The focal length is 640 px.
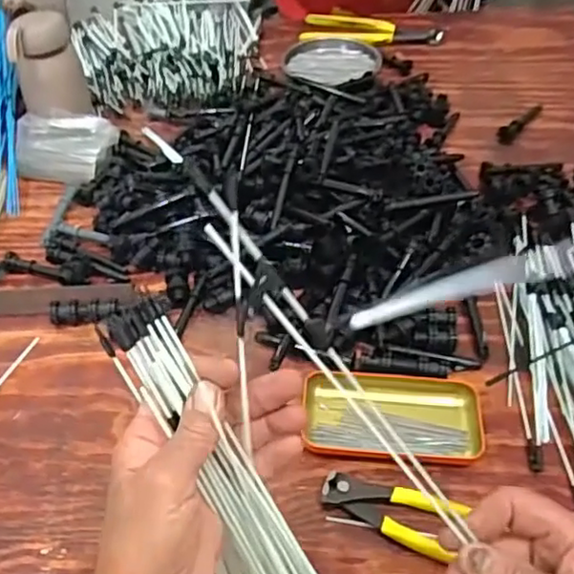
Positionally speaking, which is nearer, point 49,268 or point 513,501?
point 513,501

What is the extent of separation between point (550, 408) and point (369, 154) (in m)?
0.335

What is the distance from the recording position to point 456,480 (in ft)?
1.680

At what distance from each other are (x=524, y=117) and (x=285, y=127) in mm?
326

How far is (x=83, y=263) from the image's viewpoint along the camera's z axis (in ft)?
2.151

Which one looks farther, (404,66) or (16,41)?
(404,66)

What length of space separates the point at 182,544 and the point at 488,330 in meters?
0.422

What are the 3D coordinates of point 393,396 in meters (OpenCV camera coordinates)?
(0.093, 0.099, 0.571)

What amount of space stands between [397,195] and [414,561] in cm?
37.9

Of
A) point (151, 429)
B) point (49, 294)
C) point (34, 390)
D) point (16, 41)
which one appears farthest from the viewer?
point (16, 41)

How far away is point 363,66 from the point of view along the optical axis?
0.968m

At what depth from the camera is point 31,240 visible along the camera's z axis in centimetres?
72.0

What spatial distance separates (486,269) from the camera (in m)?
0.367

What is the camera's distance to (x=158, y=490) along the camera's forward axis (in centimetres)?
29.1

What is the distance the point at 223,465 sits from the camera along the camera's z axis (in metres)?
0.343

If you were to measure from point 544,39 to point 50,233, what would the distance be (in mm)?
818

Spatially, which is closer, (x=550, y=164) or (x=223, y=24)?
(x=550, y=164)

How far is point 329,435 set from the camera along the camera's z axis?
535mm

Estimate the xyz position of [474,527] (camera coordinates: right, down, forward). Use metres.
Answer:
(0.107, 0.138, 0.363)

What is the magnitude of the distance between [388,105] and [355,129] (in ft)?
0.396

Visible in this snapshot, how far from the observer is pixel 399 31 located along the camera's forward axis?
108.1 centimetres

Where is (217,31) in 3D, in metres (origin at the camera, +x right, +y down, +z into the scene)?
(-0.113, -0.397, 1.047)

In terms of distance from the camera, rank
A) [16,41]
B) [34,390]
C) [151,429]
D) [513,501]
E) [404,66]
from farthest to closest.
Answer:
[404,66] > [16,41] > [34,390] > [513,501] > [151,429]
